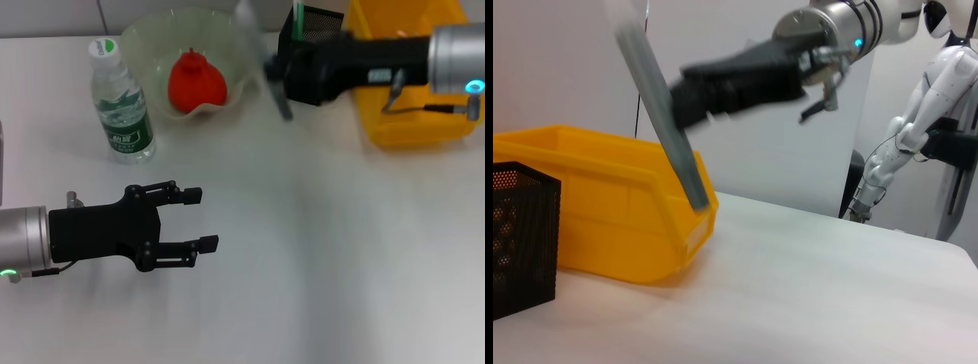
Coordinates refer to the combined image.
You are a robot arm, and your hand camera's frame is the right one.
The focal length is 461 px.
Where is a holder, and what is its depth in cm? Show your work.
Pixel: (519, 236)
Edge pixels: (526, 167), (526, 309)
Size in pixels = 309 - 167 = 142 px
Actual size: about 12.2 cm
Distance = focal length * actual size / size in pixels = 461 * 12.2 / 142 = 39.6 cm
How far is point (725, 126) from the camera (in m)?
0.844
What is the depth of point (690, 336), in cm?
38.9
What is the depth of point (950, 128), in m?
1.844
